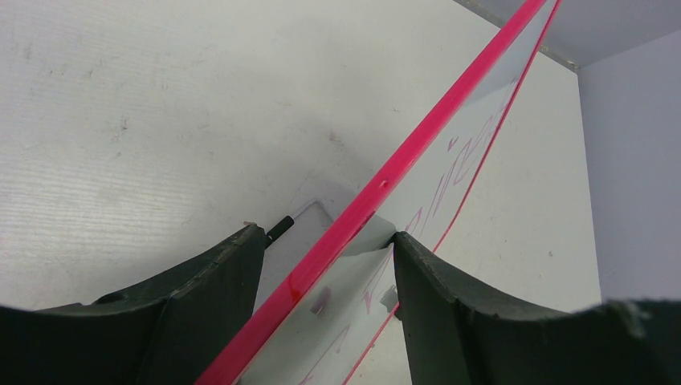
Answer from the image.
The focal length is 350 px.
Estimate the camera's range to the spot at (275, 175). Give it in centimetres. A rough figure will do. 33
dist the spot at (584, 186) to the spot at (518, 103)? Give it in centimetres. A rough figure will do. 25
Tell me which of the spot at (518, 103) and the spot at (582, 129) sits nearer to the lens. spot at (518, 103)
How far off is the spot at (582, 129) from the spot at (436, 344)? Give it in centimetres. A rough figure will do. 84
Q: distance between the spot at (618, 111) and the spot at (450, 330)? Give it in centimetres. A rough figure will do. 88
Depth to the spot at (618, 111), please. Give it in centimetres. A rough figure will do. 71
